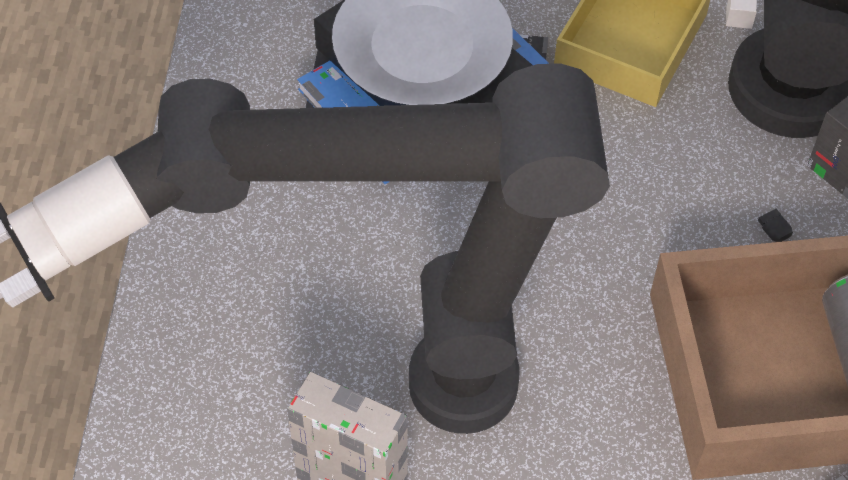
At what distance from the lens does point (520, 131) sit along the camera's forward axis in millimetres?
1113

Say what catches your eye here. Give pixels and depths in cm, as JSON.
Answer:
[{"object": "plate", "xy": [422, 47], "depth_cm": 158.8}, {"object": "cube", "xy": [741, 13], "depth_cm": 169.4}]

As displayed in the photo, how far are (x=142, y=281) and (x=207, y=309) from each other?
7.4cm

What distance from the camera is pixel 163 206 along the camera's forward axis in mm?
1299

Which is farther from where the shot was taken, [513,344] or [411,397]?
[411,397]

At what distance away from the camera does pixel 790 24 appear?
1.503 metres

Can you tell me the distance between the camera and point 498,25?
159.1cm

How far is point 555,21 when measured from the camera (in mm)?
1716

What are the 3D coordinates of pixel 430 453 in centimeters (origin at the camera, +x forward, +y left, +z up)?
(142.5, -0.6, -19.7)

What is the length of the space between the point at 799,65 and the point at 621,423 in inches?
16.11

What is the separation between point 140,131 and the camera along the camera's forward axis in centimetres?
259.7

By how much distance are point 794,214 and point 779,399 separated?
218 millimetres

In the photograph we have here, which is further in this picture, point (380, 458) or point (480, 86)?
point (480, 86)

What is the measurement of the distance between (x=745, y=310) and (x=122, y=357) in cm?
60.6

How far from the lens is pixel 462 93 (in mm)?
1539

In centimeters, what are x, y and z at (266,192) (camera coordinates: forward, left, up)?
(158.5, 16.2, 4.9)

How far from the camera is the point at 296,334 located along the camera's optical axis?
1493 mm
